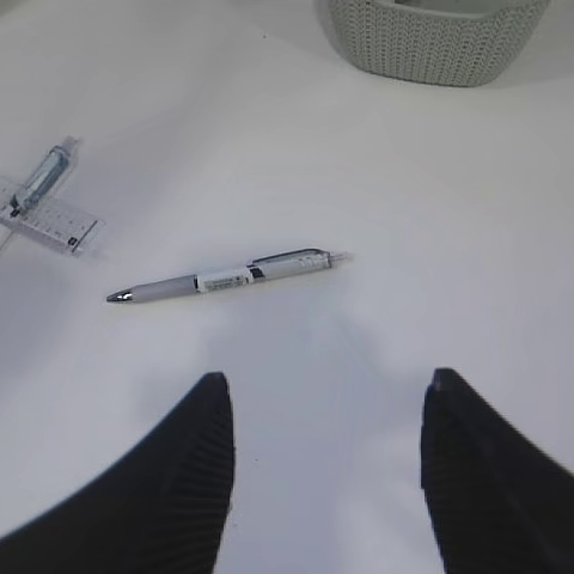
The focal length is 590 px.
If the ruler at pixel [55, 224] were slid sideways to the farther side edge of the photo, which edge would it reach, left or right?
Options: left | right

right

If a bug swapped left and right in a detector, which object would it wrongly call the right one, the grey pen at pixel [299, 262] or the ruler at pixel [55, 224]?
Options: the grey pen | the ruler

the ruler

